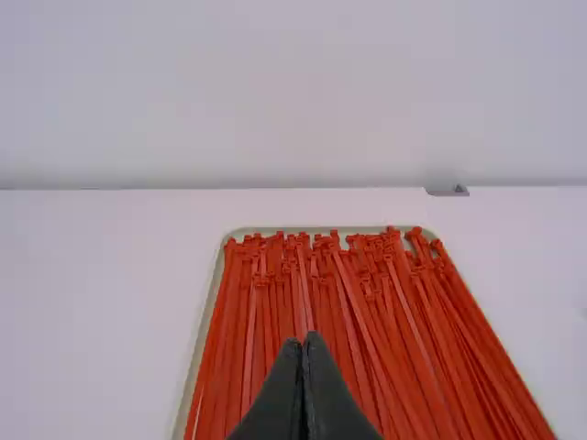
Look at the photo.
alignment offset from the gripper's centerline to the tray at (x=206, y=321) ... 89mm to the left; 156mm down.
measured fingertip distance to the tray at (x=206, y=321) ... 261mm.
